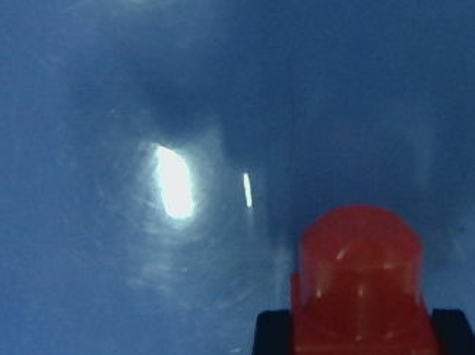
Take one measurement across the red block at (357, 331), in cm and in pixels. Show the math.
True span ≈ 2.8 cm
Opposite edges: (294, 331), (433, 333)
Span in pixels = √((433 − 294)² + (333 − 331)²) = 139 px
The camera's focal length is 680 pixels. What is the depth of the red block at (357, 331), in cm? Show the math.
Depth = focal length × true span ÷ span in pixels = 680 × 2.8 ÷ 139 = 13.7 cm
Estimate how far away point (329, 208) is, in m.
0.17
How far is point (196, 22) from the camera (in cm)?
14.5
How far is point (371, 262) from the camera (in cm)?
13.9
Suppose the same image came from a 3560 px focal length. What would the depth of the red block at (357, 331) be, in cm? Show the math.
Depth = focal length × true span ÷ span in pixels = 3560 × 2.8 ÷ 139 = 71.7 cm
